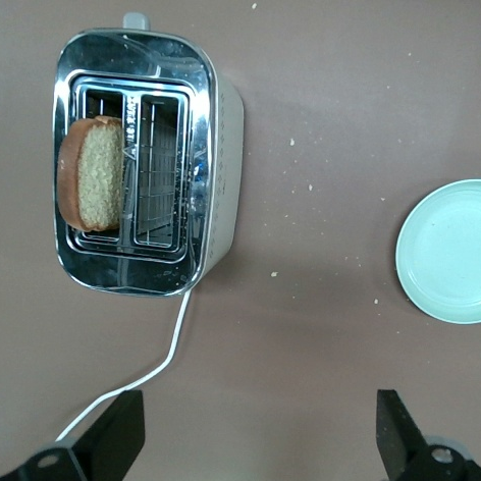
Swinging the camera to the right, is the toaster lost from view earlier or later than the middle of the current shot? Return JSON.
Answer:
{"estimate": "earlier"}
For 'the gripper does not have the toaster on its ___ side' to be inaccurate in the camera view, which word goes in the blank, left or right? Return JSON.
Answer:
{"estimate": "left"}
